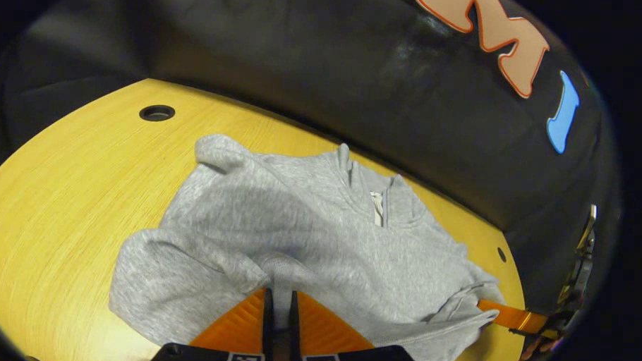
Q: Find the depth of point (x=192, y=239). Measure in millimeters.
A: It's 125 mm away.
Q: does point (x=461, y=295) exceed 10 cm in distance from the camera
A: Yep.
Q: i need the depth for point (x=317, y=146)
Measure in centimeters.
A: The camera is 35.6 cm from point (x=317, y=146).
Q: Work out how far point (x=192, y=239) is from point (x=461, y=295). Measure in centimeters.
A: ~30.7 cm
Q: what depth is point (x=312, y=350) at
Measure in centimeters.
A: Estimated at 6.8 cm.
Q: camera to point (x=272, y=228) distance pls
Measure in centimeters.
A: I'd say 15.7 cm.
